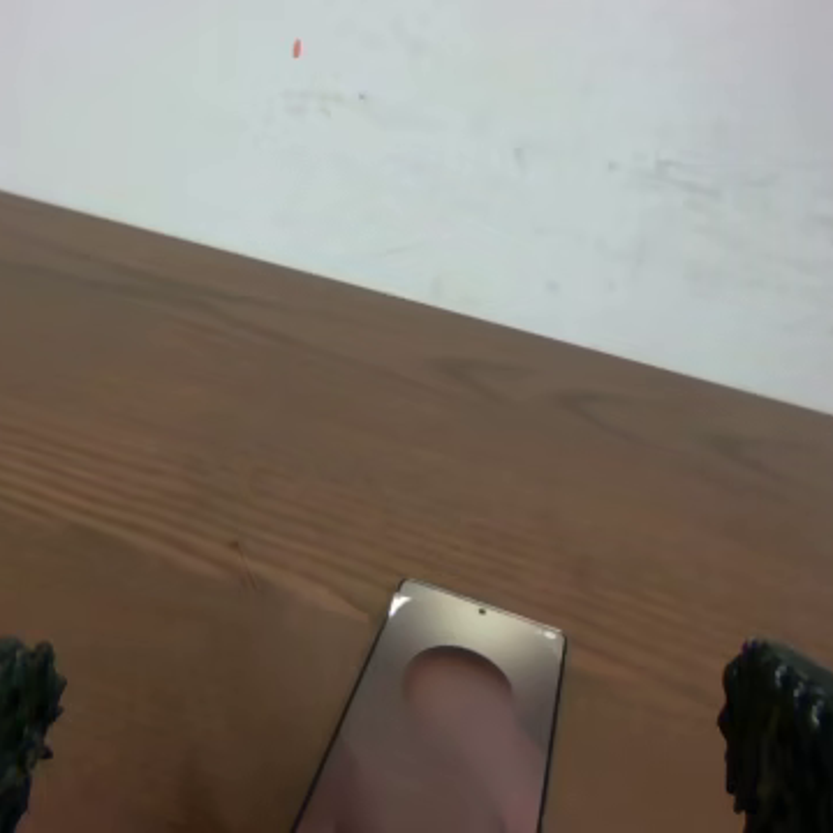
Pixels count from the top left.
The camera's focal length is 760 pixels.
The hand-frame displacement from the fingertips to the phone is two centimetres to the right, sixteen centimetres down and twelve centimetres forward.
